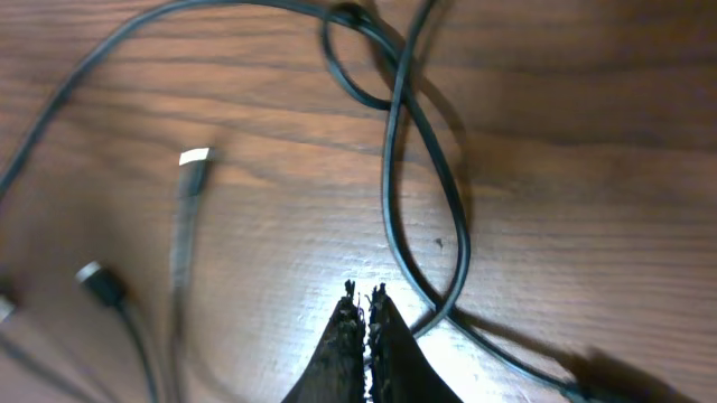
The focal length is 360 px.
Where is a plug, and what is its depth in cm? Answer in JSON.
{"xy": [95, 278], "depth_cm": 20.9}
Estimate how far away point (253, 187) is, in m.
0.177
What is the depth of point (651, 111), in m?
0.128
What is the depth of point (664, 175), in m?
0.128
